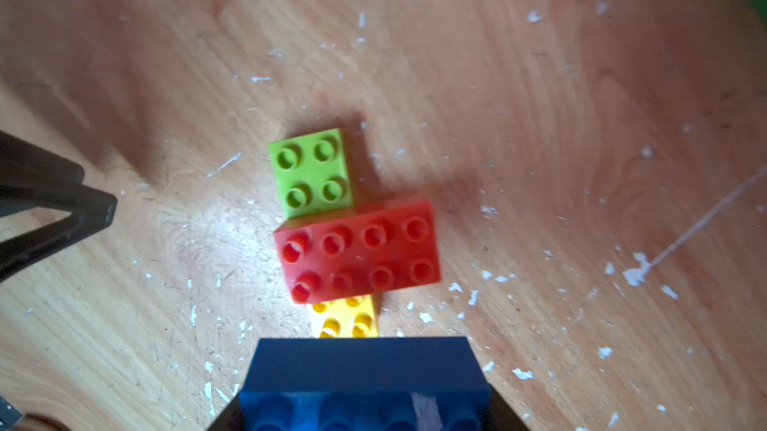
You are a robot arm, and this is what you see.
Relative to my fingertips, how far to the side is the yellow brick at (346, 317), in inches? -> left: 0.4 inches
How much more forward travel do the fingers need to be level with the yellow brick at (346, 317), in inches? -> 2.2 inches
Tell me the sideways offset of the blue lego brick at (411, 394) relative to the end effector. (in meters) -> right: 0.010 meters
